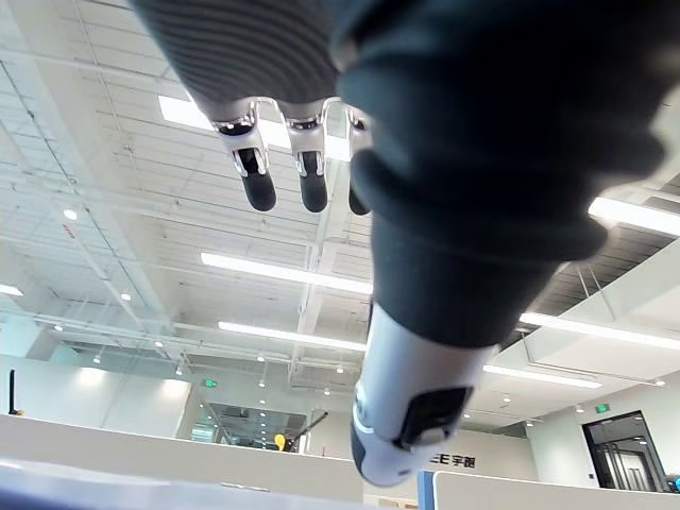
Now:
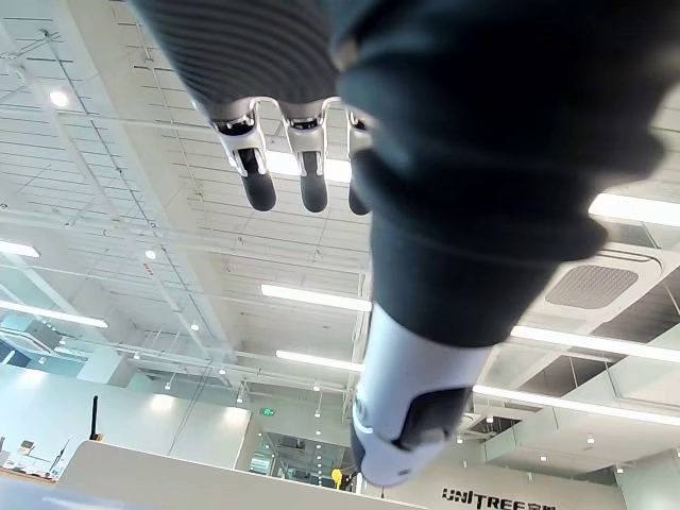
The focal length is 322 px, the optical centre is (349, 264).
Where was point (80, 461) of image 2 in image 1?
out of view
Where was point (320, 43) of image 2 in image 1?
on the gripper
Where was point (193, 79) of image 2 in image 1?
on the gripper
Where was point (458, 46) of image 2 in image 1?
on the gripper
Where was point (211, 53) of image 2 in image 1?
on the gripper
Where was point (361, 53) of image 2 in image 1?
on the gripper
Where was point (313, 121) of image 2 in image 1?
on the gripper
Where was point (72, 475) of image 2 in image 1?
out of view
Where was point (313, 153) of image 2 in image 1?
on the gripper
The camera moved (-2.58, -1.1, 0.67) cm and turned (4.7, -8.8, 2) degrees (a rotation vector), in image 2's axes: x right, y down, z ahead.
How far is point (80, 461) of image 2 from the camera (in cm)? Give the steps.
Same point in image 1: out of view, so can't triangulate
Estimated depth ≈ 92.5 cm
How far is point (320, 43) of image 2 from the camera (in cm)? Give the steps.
Same point in image 1: it moves with the camera, so can't triangulate
Estimated depth ≈ 6.1 cm
